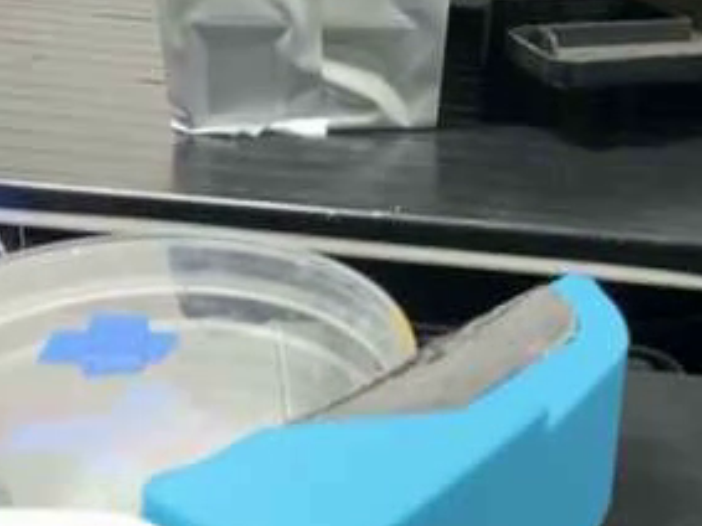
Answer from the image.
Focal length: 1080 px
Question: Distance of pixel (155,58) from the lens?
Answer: Its depth is about 42.7 centimetres.

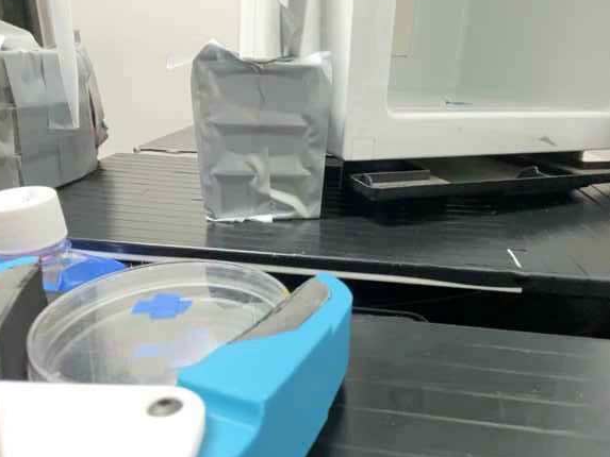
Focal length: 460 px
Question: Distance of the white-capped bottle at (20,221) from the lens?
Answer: Its depth is about 24.5 centimetres.

